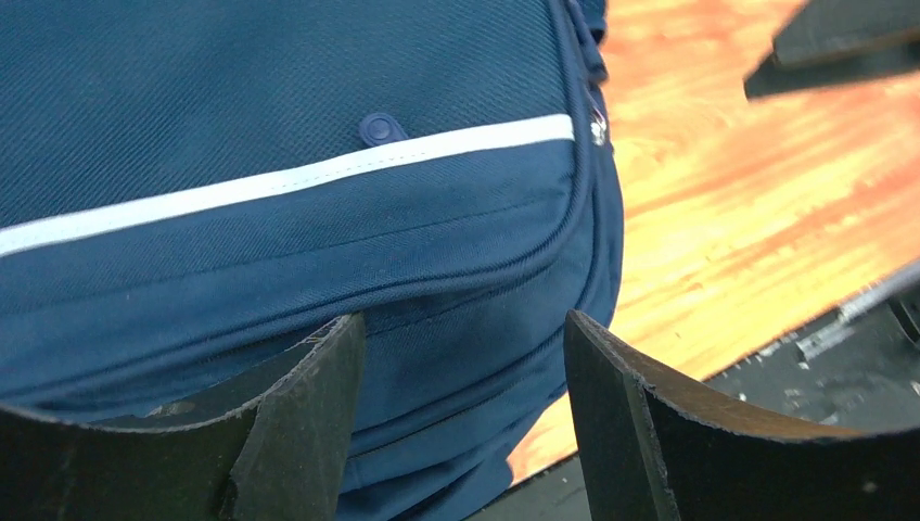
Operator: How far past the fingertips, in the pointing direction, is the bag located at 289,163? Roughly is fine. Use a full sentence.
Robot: Measured along the approach axis, the fingertips are short of the bag located at 289,163 by 5 centimeters.
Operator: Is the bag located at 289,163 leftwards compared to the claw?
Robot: Yes.
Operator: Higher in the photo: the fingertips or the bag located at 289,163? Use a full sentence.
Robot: In the photo, the bag located at 289,163 appears higher than the fingertips.
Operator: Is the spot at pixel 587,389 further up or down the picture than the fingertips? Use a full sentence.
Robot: The spot at pixel 587,389 is further down in the picture.
